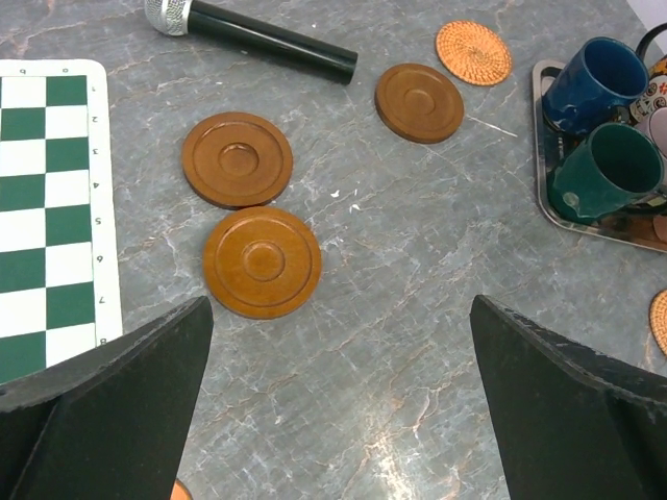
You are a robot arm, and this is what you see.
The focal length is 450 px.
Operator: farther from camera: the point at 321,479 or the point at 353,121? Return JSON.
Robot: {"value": "point at 353,121"}
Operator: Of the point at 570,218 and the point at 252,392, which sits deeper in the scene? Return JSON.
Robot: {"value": "point at 570,218"}
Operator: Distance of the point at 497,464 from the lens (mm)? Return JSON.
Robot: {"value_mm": 404}
